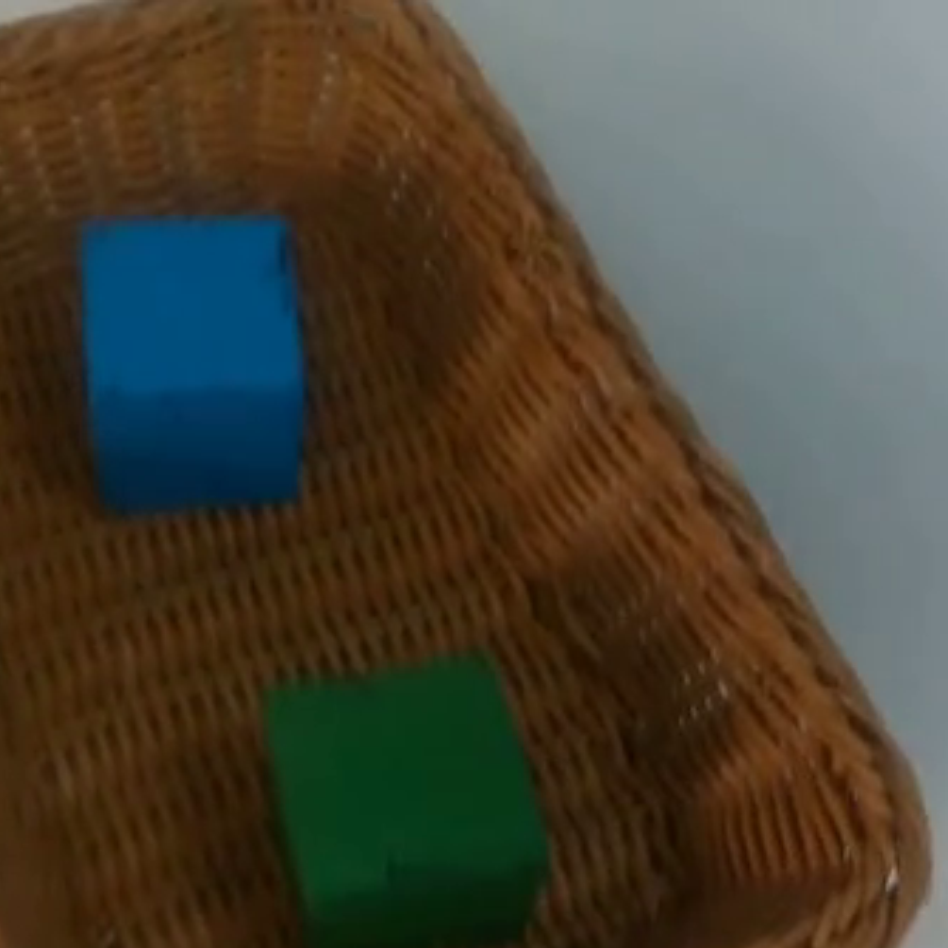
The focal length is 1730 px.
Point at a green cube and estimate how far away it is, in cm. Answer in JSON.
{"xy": [403, 776], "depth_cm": 35.1}
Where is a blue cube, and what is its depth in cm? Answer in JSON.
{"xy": [196, 360], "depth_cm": 39.3}
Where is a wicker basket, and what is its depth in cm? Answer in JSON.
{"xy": [49, 666], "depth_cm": 41.4}
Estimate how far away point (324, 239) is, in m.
0.474
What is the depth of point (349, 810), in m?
0.348
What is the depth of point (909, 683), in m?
0.442
